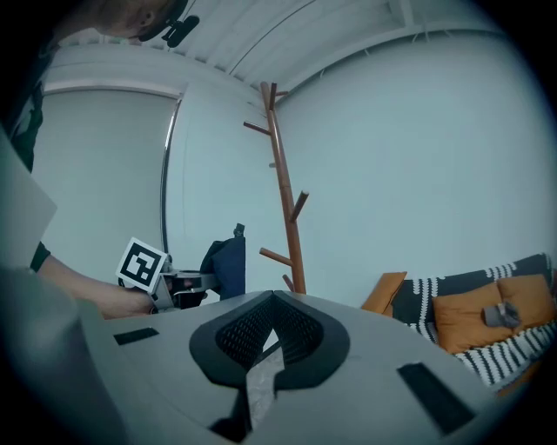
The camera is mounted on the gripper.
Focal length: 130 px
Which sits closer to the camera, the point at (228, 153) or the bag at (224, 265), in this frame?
the bag at (224, 265)
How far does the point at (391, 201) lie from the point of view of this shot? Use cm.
65.8 cm
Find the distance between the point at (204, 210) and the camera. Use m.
0.706 m
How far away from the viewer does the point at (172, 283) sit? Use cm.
17.0 cm
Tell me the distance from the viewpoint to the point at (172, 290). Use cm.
16.9 cm
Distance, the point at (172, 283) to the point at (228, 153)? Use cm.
92.0 cm
